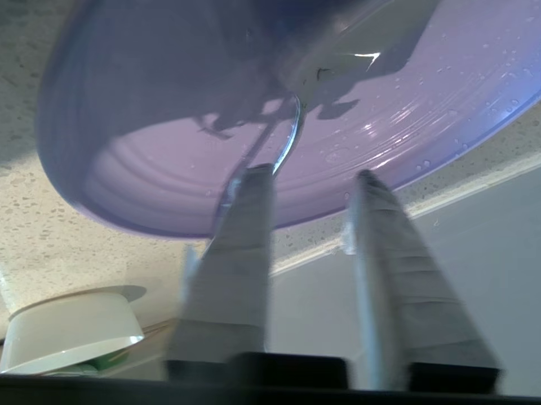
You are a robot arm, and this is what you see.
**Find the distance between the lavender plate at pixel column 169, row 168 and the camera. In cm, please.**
About 15.0 cm

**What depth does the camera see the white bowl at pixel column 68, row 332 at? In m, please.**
About 0.282 m

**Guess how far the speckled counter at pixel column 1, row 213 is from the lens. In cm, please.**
About 15.9 cm

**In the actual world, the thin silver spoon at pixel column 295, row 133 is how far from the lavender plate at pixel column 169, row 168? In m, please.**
About 0.056 m

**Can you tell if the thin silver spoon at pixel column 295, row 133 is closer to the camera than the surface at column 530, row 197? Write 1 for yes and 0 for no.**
1

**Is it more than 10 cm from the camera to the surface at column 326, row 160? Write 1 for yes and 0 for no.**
1

